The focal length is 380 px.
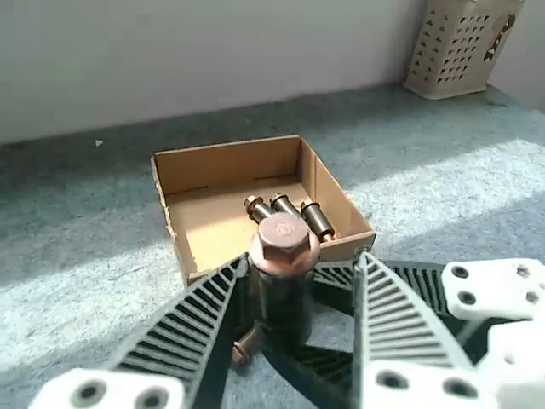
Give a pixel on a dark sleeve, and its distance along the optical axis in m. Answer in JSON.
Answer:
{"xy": [286, 307], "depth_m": 0.122}

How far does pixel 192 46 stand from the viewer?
0.469m

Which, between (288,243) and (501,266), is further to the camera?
(501,266)

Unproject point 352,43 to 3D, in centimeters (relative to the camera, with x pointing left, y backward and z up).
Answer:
(-12.1, -57.9, 24.2)

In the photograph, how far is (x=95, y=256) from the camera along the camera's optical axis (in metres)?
0.331

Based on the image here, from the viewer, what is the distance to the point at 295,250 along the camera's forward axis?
0.355ft

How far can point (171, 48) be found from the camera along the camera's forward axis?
0.459 meters

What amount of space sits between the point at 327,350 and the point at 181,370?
56 millimetres

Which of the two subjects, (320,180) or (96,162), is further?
(96,162)

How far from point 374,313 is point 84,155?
0.422m

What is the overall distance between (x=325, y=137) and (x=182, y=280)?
285 millimetres

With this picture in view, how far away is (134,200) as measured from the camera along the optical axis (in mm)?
387

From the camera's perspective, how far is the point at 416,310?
3.73 inches

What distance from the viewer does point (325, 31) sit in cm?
54.3

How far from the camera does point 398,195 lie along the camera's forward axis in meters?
0.430

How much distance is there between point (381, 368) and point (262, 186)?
0.347 meters

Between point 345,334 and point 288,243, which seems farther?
point 345,334

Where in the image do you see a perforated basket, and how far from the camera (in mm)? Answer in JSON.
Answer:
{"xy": [460, 43], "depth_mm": 576}

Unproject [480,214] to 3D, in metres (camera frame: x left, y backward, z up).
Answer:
(-0.226, -0.419, -0.010)
